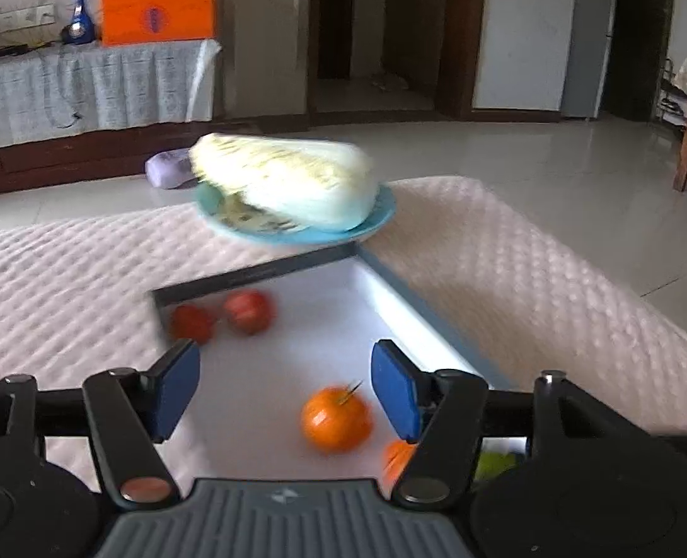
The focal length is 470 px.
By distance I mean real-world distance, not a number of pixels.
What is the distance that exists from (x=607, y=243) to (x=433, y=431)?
6.129ft

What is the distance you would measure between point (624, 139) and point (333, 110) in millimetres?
2190

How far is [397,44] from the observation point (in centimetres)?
314.0

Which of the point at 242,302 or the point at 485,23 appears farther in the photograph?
the point at 485,23

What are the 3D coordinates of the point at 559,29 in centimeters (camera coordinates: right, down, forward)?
(142.3, -152.0, 244.4)

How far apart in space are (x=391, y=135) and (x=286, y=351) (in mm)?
2163

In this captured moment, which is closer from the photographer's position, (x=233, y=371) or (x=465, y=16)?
(x=233, y=371)

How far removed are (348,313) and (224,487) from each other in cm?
31.2

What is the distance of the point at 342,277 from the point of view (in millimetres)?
388

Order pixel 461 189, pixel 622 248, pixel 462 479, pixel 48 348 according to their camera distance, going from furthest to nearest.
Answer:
pixel 622 248, pixel 461 189, pixel 48 348, pixel 462 479

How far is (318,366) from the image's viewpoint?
32.3 cm

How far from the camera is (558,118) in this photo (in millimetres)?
2882

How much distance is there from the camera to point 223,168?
1.503 ft

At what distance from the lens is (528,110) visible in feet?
8.93

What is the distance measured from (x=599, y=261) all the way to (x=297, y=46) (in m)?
1.57

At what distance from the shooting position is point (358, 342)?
346 millimetres

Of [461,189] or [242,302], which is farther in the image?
[461,189]

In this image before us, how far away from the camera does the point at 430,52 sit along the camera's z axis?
283.4 centimetres

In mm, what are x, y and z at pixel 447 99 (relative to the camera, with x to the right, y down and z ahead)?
(648, -1057, 2640)

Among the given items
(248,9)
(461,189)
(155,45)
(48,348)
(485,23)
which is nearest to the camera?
(48,348)

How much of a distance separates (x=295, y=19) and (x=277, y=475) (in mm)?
2073

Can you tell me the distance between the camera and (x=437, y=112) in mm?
2673

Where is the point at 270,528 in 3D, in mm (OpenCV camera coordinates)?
(-8, 31, 52)
